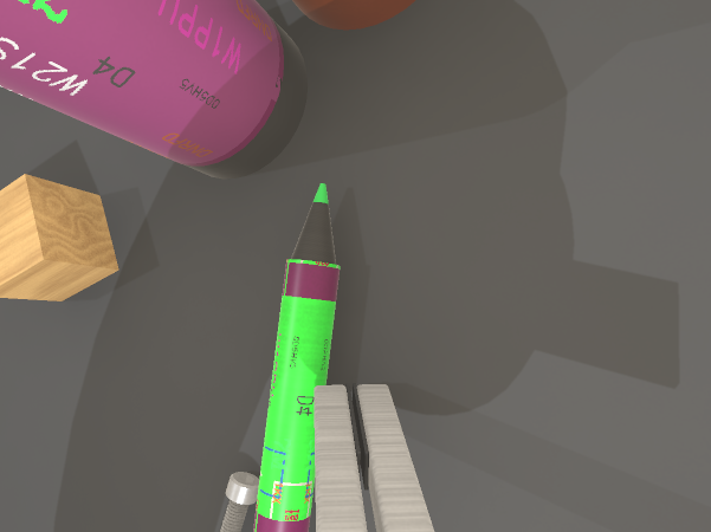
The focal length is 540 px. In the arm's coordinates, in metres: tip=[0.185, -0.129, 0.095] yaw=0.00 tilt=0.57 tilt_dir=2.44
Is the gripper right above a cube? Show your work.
Cube: pixel (40, 241)
Spot straight below the gripper: (361, 395)
Error right in the picture ≈ -0.092 m
Error up in the picture ≈ 0.046 m
Picture right, in the arm's axes = (cos(yaw), sin(yaw)) = (cos(0.00), sin(0.00)) = (1.000, 0.000)
Picture up, in the arm's axes = (-sin(yaw), cos(yaw)) = (0.000, 1.000)
Move = error right · picture right + error up · picture up = -0.092 · (1.000, 0.000) + 0.046 · (0.000, 1.000) = (-0.092, 0.046) m
Target = tip + move = (0.185, -0.129) + (-0.092, 0.046) = (0.093, -0.083) m
Length of the move = √((-0.092)² + 0.046²) = 0.103 m
Lined up (within 0.02 m)? 0.103 ≥ 0.02, so no
